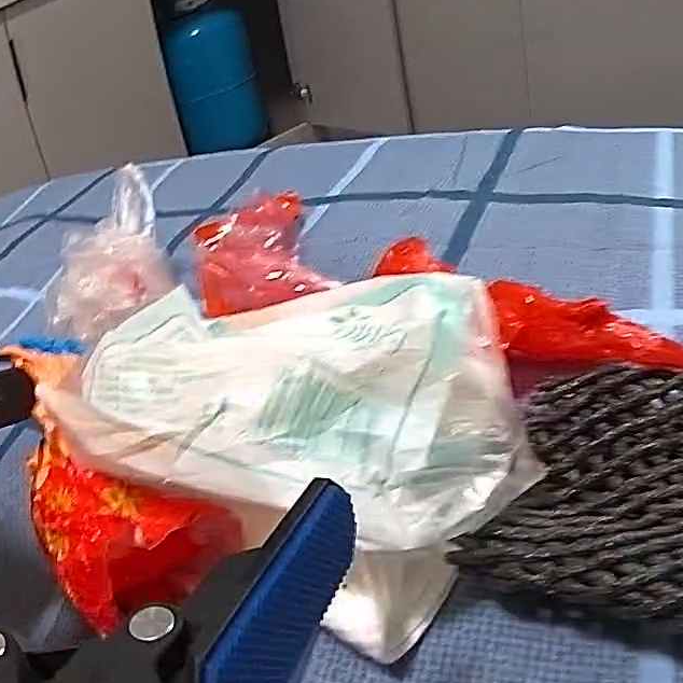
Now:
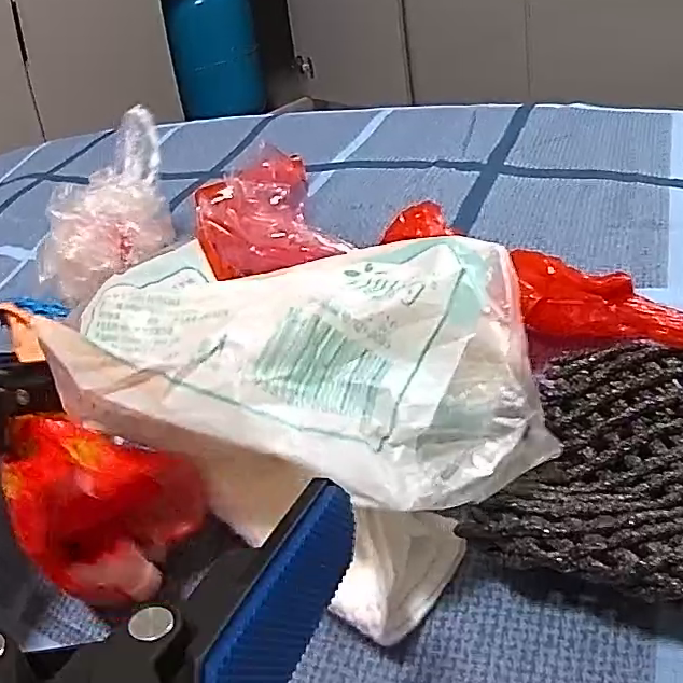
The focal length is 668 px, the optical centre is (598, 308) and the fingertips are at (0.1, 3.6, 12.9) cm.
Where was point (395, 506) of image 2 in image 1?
[396, 547]
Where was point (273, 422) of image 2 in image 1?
[278, 479]
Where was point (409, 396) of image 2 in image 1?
[402, 441]
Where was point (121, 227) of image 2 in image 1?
[133, 268]
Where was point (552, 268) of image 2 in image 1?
[531, 297]
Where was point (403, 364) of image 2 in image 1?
[394, 409]
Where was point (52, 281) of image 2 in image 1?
[67, 322]
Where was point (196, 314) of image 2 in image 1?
[194, 373]
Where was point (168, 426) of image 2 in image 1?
[181, 486]
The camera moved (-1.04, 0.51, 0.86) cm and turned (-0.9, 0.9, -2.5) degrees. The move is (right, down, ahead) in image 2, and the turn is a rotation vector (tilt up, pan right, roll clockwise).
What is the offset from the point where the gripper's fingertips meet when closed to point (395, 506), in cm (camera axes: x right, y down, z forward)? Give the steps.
Same point in image 1: (396, 547)
Lens distortion: too large to triangulate
Estimated depth ≈ 13.9 cm
Right of the camera ≈ -4.5 cm
Down from the camera ≈ 4.4 cm
Offset = (right, down, depth) - fingertips = (-4.5, 4.4, 13.9) - (0.1, 3.6, 12.9) = (-4.6, 0.8, 1.0) cm
Between the fingers? maybe
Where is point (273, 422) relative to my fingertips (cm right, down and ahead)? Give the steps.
Same point in image 1: (278, 479)
Lens distortion: too large to triangulate
Estimated depth ≈ 13.9 cm
Right of the camera ≈ -7.5 cm
Down from the camera ≈ 2.6 cm
Offset = (right, down, depth) - fingertips = (-7.5, 2.6, 13.9) - (0.1, 3.6, 12.9) = (-7.6, -1.0, 1.0) cm
Between the fingers? no
